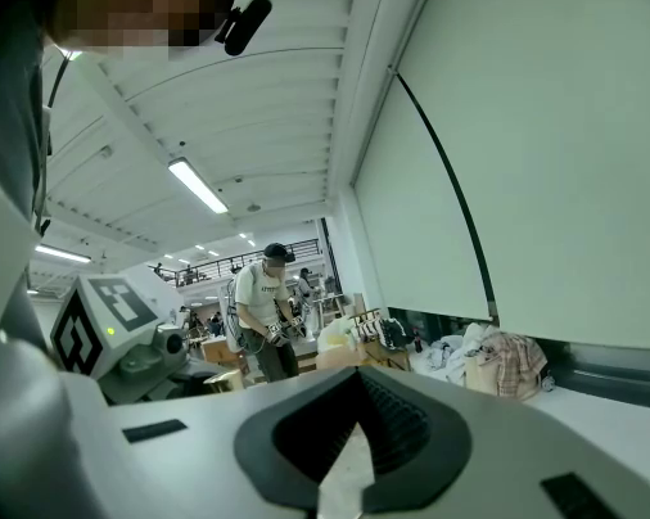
[INFO] estimated depth of the surface at <337, 208> (inches): 129.8
[INFO] estimated depth of the surface at <429, 285> (inches): 53.5
[INFO] estimated depth of the surface at <436, 204> (inches): 43.7
[INFO] estimated depth of the surface at <428, 104> (inches): 36.2
